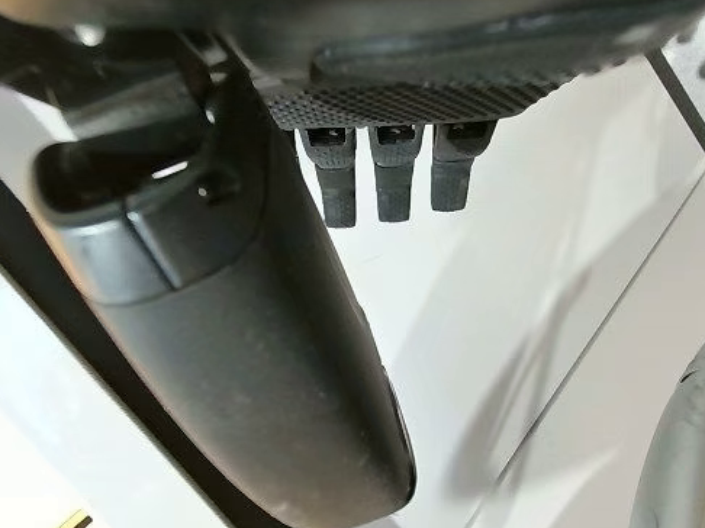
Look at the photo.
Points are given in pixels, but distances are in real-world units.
Q: How far does the spot at pixel (183,417) sit from the spot at pixel (174,390)? Answer in a sentence.
A: The spot at pixel (183,417) lies at a distance from the spot at pixel (174,390) of about 7 millimetres.
Q: The spot at pixel (39,344) nearer to the lens than the spot at pixel (182,269)? Reply YES or NO.
A: NO
Q: Depth estimate for the spot at pixel (360,482), please. Answer in a sentence.
A: The spot at pixel (360,482) sits 82 millimetres from the camera.
Q: In this picture, how far from the camera is the spot at pixel (174,390)? Answer in a sentence.
A: From the look of it, the spot at pixel (174,390) is 65 millimetres from the camera.
Q: What distance is the spot at pixel (451,364) from the camera at? Answer in a sentence.
A: In camera coordinates, the spot at pixel (451,364) has a depth of 368 millimetres.
